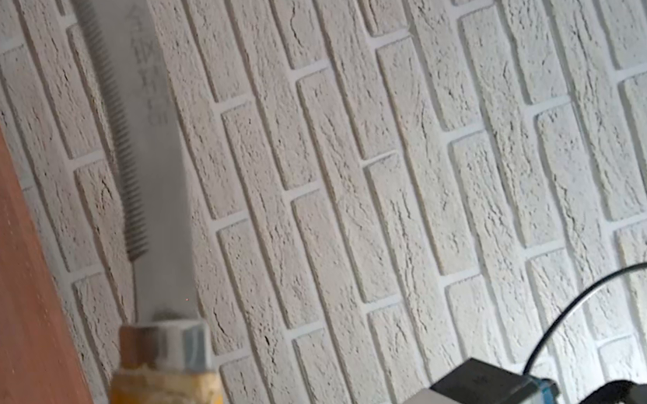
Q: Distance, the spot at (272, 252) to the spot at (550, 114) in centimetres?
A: approx 33.4 cm
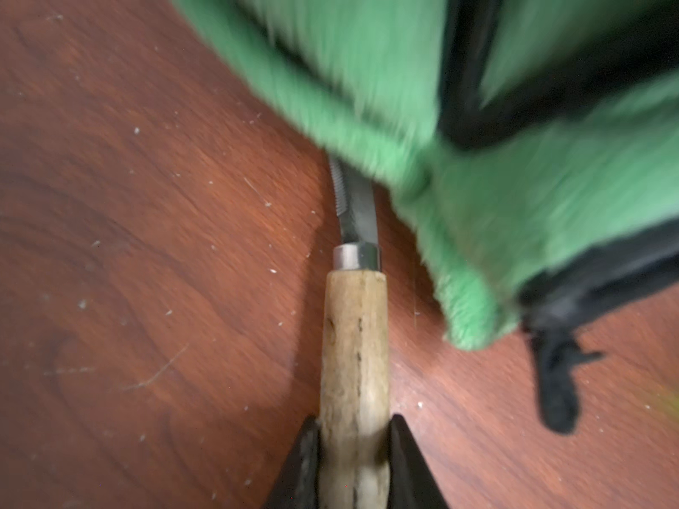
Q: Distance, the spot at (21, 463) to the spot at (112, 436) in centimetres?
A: approx 2.1 cm
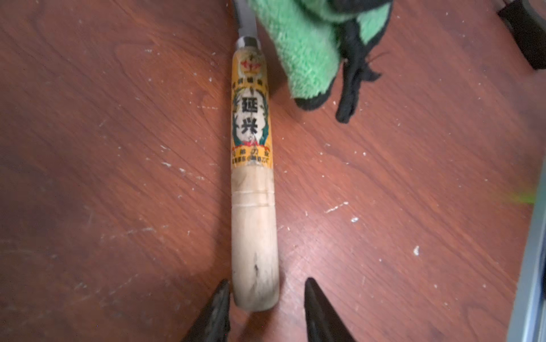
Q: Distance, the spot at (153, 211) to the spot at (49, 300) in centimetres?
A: approx 5.3 cm
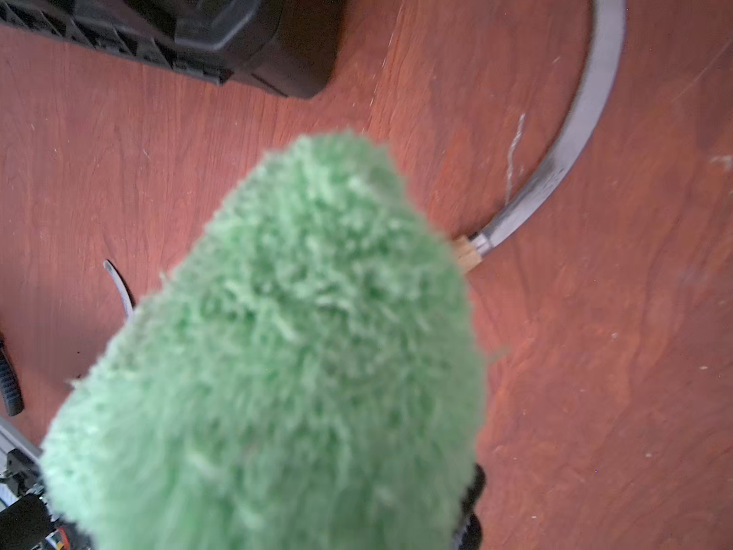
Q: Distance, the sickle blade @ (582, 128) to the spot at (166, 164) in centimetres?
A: approx 32.0 cm
